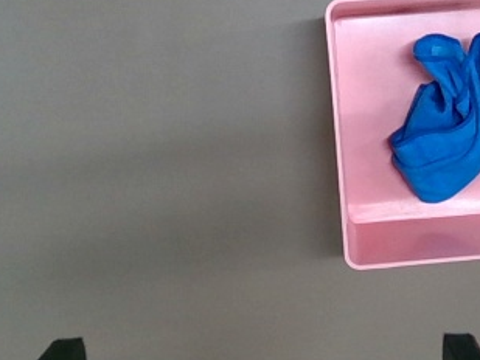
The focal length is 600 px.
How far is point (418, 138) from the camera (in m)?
0.59
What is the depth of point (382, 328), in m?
0.66
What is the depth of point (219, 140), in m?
0.62
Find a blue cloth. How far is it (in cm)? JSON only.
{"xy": [445, 145], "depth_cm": 59.0}
